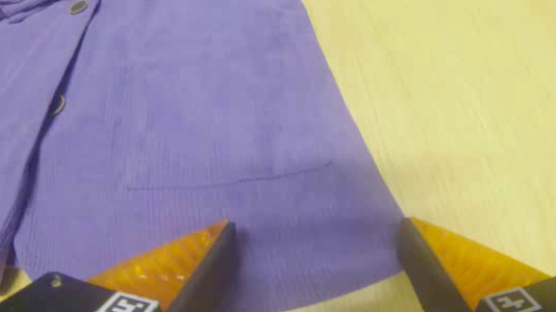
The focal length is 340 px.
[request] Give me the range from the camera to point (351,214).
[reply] Point (351,214) sits about 16.5 cm away.
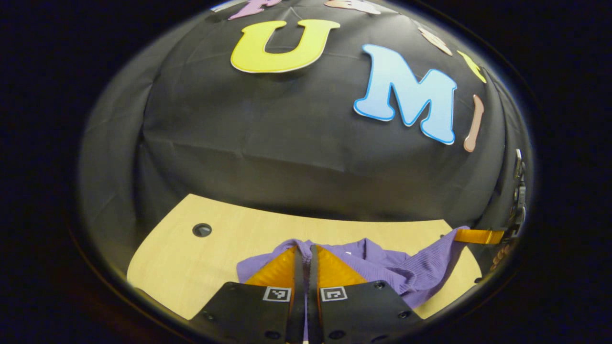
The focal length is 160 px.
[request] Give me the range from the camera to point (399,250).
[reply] Point (399,250) sits about 36.0 cm away.
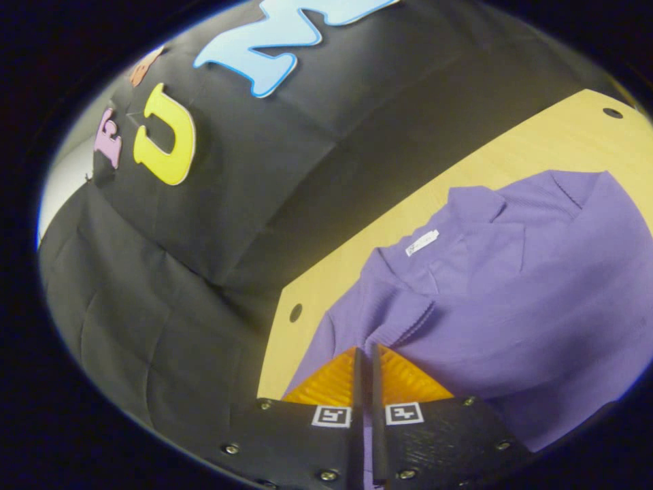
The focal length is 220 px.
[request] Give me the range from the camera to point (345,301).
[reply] Point (345,301) sits about 30.2 cm away.
